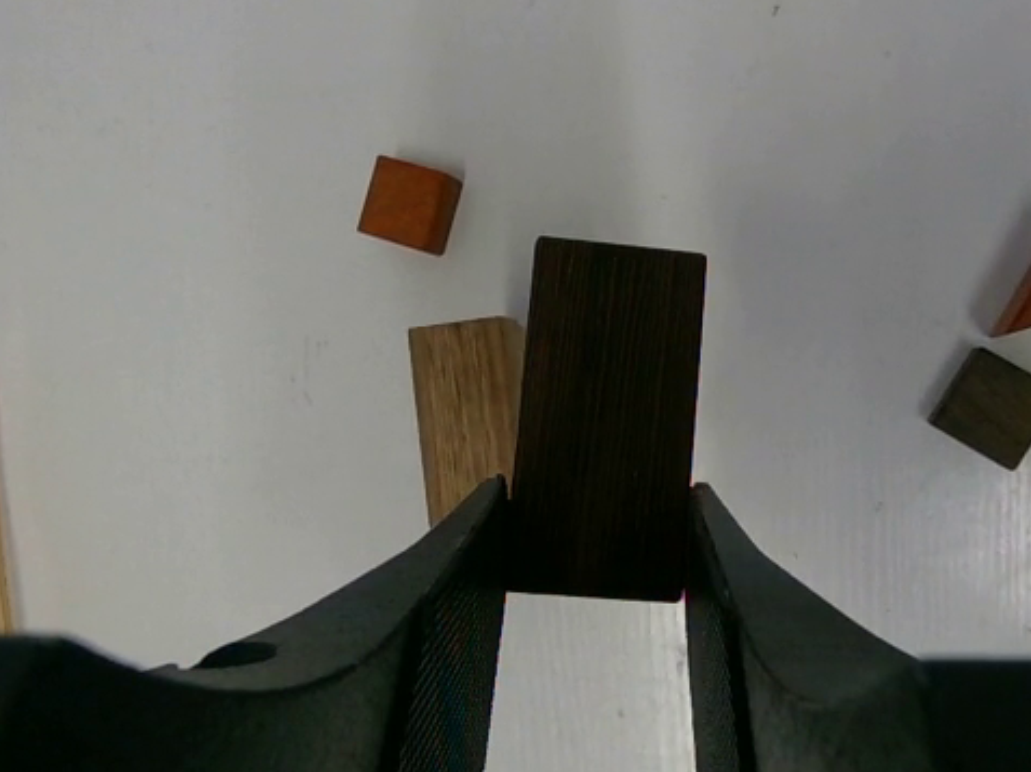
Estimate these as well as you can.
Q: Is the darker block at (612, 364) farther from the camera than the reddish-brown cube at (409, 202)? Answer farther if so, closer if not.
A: closer
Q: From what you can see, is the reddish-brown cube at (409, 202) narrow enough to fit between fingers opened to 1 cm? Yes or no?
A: no
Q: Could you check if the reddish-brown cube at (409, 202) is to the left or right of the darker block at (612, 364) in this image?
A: left
